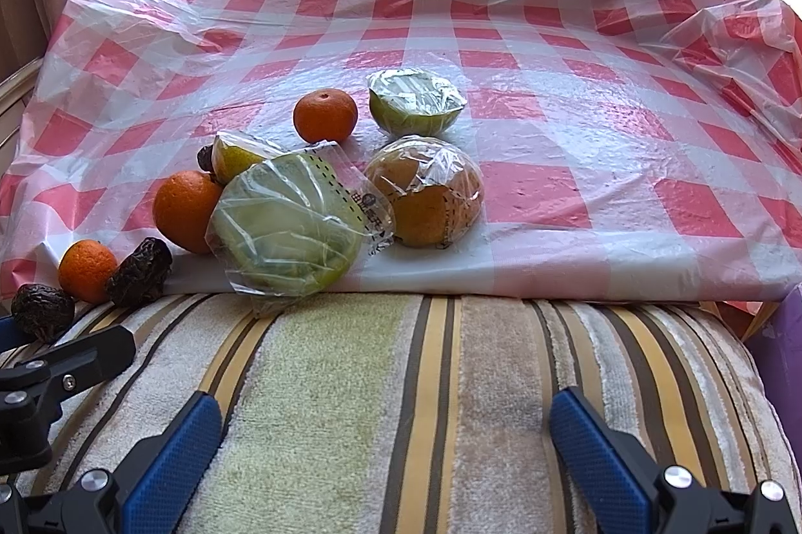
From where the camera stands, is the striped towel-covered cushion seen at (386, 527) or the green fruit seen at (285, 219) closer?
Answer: The striped towel-covered cushion is the nearer one.
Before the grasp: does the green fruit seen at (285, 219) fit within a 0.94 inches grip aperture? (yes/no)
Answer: no
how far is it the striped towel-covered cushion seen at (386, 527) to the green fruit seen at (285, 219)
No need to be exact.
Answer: They're about 12 centimeters apart.
